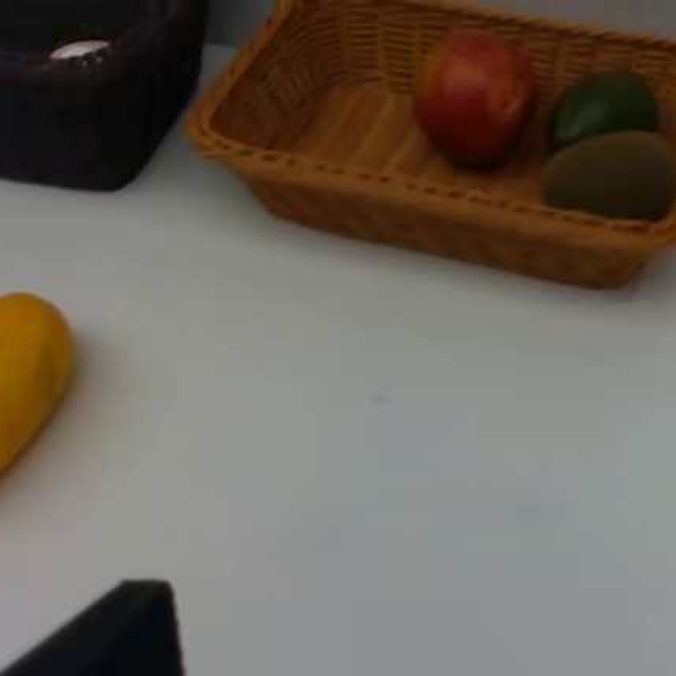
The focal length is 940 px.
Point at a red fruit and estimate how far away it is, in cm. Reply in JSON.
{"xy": [476, 91], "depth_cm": 55.7}
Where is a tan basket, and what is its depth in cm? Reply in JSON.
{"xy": [309, 112], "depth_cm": 64.1}
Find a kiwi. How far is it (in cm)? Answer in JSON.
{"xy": [620, 174], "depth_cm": 52.2}
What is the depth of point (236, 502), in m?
0.460
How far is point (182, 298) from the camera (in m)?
0.552
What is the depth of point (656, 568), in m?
0.441
